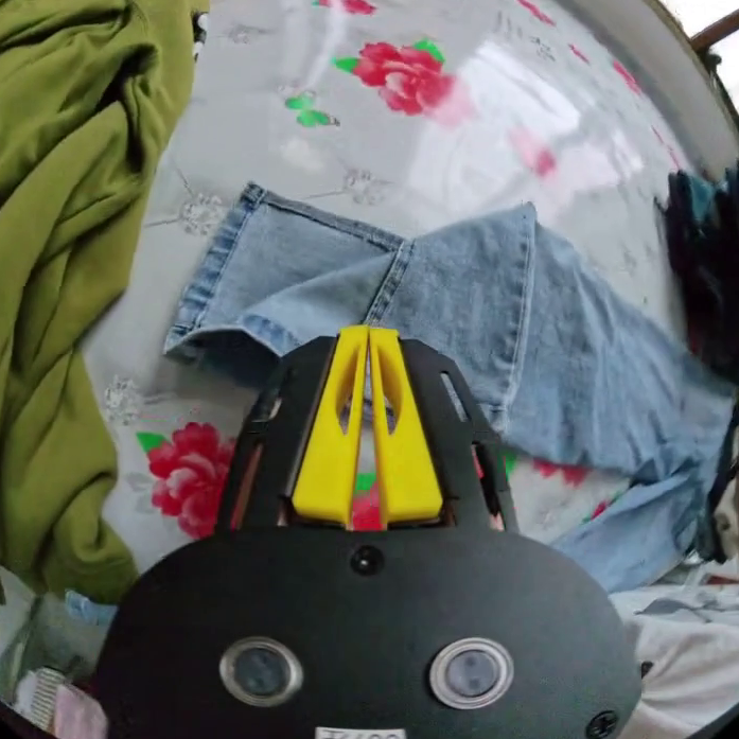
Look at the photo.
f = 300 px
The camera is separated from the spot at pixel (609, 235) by 34.2cm.
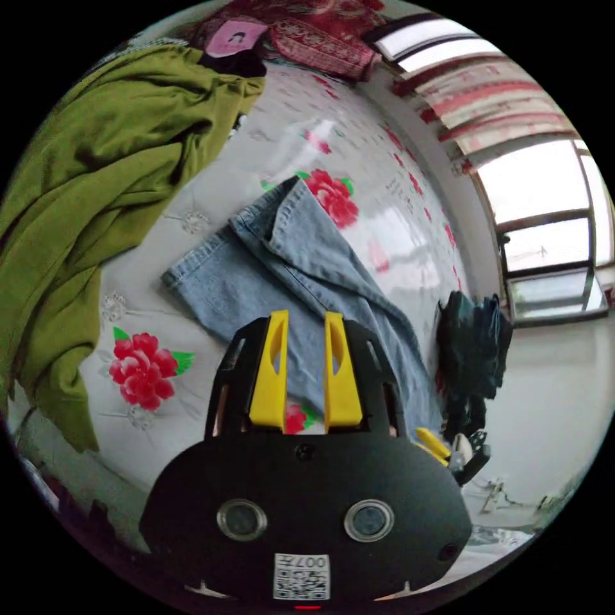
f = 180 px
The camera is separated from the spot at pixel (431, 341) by 60.1cm.
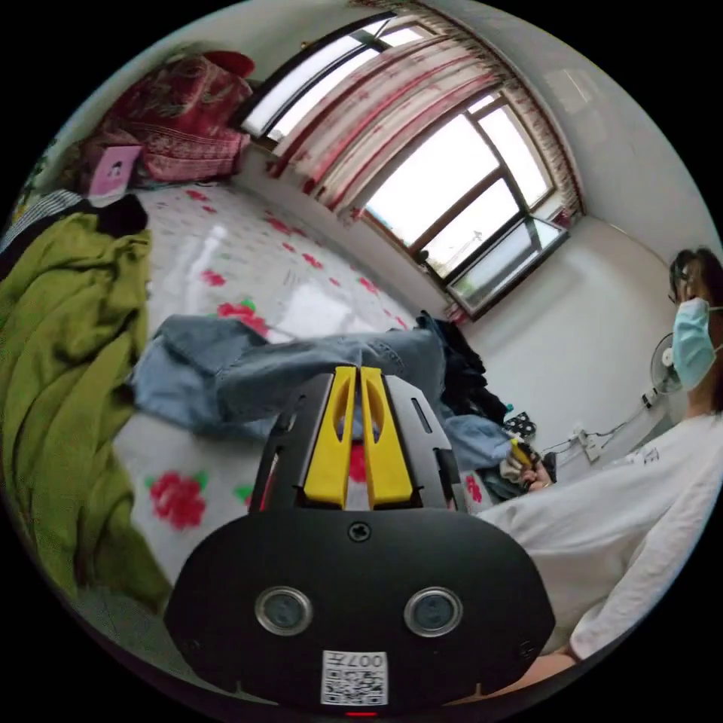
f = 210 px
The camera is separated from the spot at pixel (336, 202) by 145.5cm.
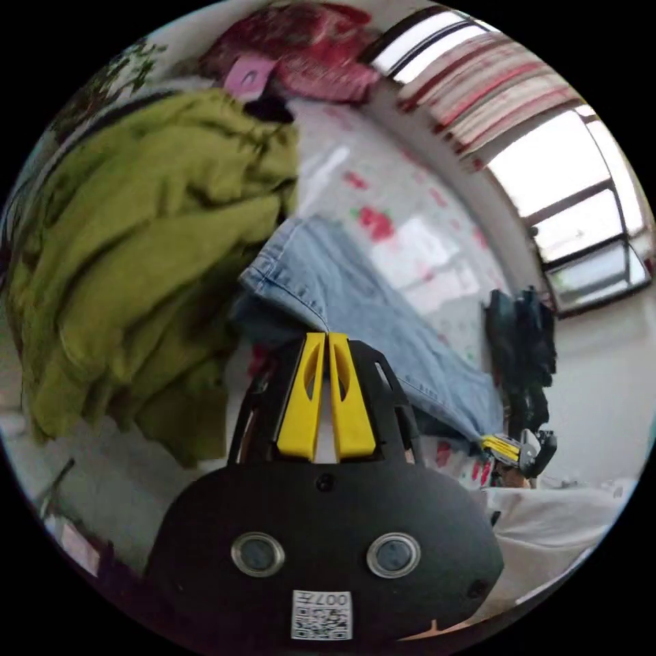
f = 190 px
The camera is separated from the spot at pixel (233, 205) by 21.3cm.
